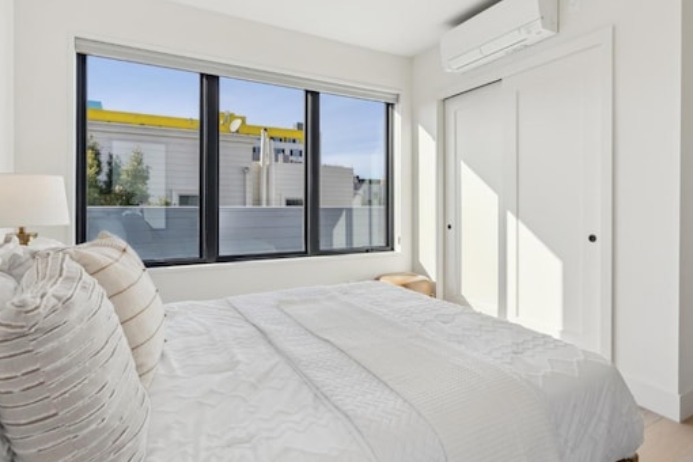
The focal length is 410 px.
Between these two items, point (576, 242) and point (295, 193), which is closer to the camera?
point (576, 242)

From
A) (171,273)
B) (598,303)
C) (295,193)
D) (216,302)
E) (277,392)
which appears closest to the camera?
(277,392)

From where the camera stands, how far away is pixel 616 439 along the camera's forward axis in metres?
1.24

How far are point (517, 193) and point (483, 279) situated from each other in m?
0.84

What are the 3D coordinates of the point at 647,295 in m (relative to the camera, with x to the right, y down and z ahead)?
(1.68, 0.36, 2.27)

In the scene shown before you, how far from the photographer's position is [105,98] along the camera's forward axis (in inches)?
119

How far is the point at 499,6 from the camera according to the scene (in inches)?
108

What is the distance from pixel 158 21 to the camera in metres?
2.98

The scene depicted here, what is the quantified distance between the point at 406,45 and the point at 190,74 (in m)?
1.91

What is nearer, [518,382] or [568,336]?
[518,382]

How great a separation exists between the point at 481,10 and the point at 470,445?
123 inches

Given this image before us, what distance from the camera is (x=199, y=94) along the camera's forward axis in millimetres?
3292

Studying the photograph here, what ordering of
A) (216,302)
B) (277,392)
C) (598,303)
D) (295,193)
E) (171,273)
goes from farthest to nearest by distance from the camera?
(295,193) > (171,273) > (598,303) > (216,302) > (277,392)

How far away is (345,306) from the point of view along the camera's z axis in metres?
1.91

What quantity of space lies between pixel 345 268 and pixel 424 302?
1912 mm

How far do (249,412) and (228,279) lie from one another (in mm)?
2455

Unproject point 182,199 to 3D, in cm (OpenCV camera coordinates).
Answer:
(-128, -26, 330)

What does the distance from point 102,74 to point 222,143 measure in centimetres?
94

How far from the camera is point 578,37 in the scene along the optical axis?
2521mm

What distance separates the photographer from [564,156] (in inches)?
106

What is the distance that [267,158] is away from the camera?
3.62 metres

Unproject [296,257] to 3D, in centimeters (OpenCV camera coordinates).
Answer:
(-43, 23, 369)

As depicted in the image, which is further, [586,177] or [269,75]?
[269,75]
